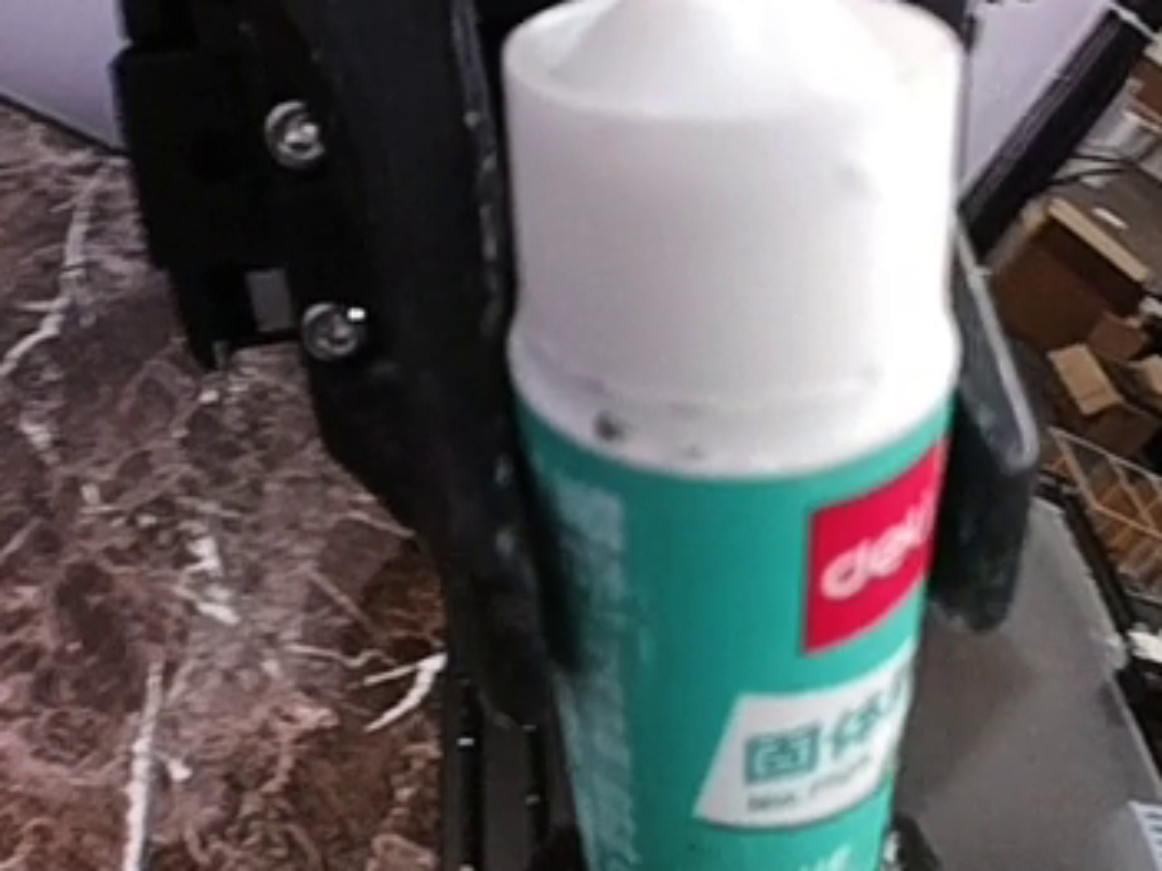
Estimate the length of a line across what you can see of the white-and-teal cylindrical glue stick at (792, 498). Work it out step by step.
Physical size ~ 2.0 cm
Edges: (544, 498), (938, 498)
Size in pixels = 938 - 544 = 394 px
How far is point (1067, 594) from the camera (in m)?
0.815
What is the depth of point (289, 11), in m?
0.086
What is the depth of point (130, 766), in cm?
33.6
